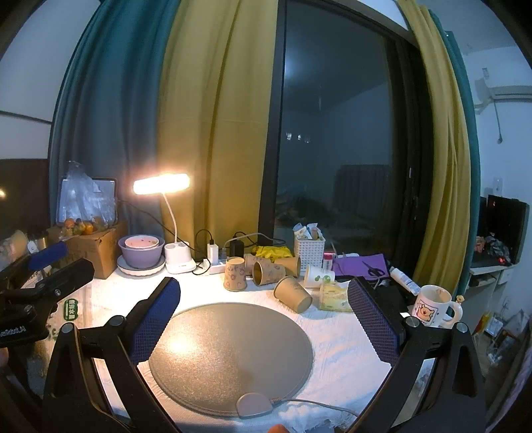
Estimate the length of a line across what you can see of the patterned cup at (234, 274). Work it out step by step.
True size ≈ 5.7 cm
Endpoints: (224, 274), (245, 274)
Size in the image = 245 − 224 = 21 px
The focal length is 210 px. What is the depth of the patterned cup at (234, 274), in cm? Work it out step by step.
Depth = focal length × true size / size in the image = 210 × 5.7 / 21 = 57.0 cm
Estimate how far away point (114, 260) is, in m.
0.537
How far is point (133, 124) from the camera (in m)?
0.568
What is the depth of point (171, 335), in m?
0.336
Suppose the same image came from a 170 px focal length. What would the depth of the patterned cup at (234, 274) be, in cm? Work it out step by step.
Depth = focal length × true size / size in the image = 170 × 5.7 / 21 = 46.1 cm
